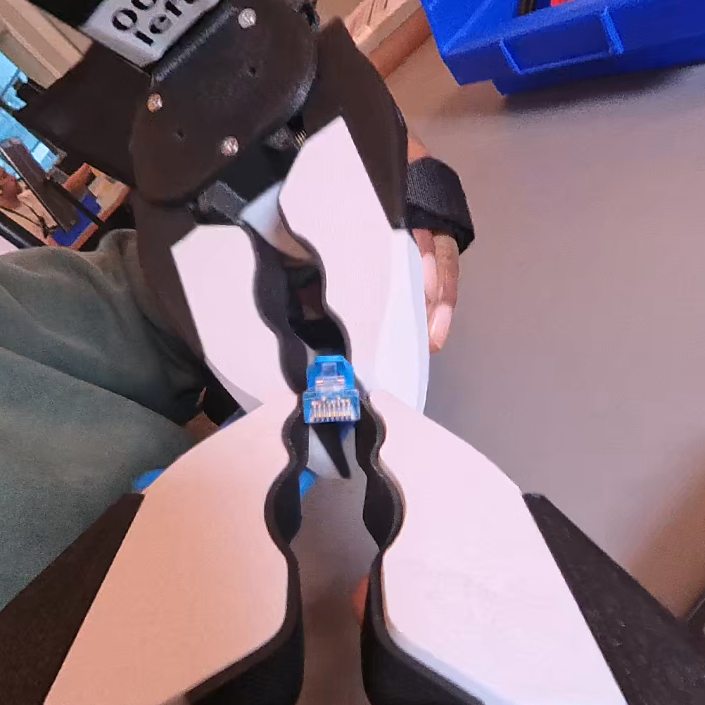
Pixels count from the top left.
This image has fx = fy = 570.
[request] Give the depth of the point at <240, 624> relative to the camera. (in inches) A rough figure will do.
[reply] 3 inches
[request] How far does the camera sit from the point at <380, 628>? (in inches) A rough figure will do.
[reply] 3 inches
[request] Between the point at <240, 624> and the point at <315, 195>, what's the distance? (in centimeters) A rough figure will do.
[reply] 13 centimeters
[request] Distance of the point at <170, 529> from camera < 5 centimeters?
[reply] no
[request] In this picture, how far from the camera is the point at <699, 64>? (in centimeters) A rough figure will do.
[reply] 31 centimeters
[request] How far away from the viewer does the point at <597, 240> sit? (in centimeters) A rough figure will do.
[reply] 27 centimeters
